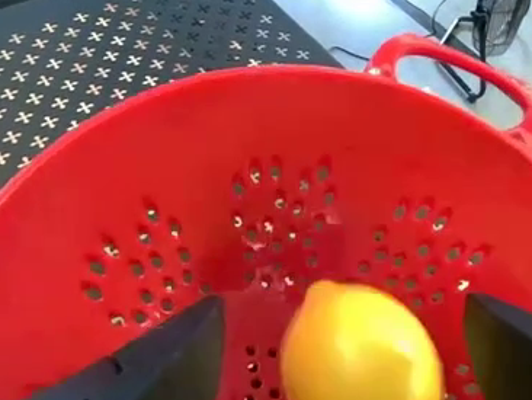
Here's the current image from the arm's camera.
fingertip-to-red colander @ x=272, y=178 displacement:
Left 2cm, then up 2cm, then forward 5cm
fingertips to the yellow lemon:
2cm
